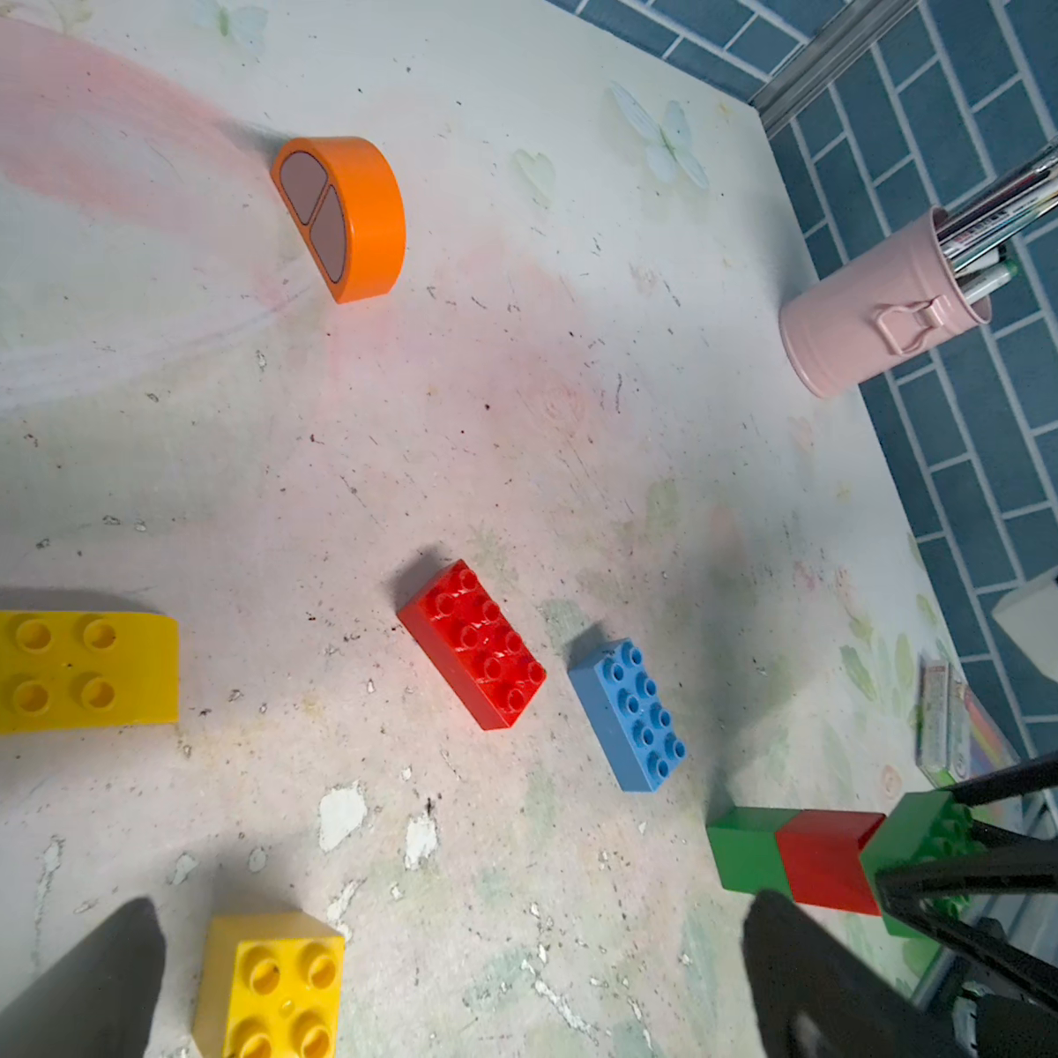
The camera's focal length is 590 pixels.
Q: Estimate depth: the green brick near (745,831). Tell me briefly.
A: Measured from the camera, the green brick near (745,831) is 30.8 cm away.
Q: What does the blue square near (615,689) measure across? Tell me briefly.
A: The real-world width of the blue square near (615,689) is close to 3.6 cm.
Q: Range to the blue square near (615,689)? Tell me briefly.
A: Looking through the camera, the blue square near (615,689) is about 28.7 cm away.
